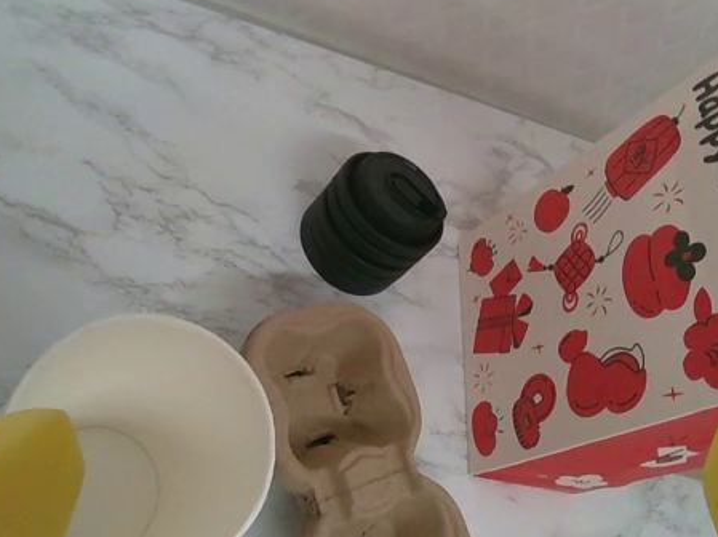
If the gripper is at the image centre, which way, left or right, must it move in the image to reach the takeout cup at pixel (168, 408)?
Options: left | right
left
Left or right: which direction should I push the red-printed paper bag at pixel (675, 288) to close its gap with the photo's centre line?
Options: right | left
left
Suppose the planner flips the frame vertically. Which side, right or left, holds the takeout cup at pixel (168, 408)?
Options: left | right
left
